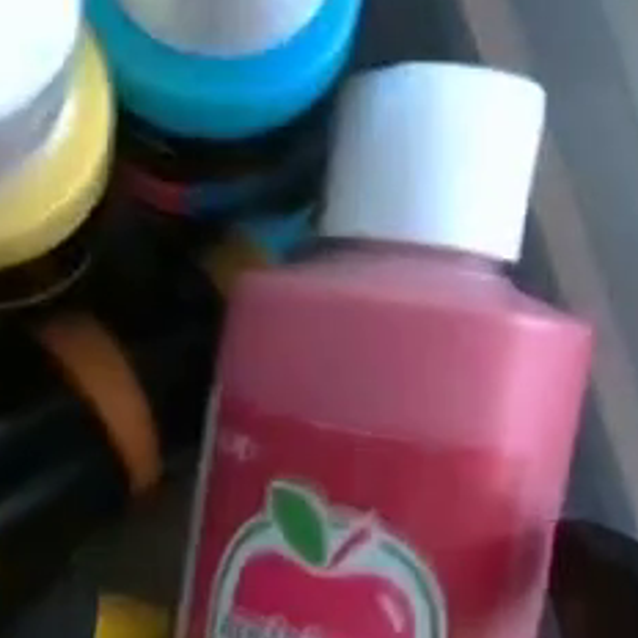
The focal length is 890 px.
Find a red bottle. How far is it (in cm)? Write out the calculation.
Position in the image: (364, 567)
Opposite edges: (202, 463), (558, 522)
Span in the image = sqrt((558 - 202)**2 + (522 - 463)**2) = 361 px
Physical span ~ 4.3 cm
Distance from the camera = focal length * physical span / span in the image = 890 * 4.3 / 361 = 10.6 cm
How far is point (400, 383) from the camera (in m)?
0.098
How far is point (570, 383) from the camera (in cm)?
10.4
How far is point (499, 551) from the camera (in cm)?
10.1
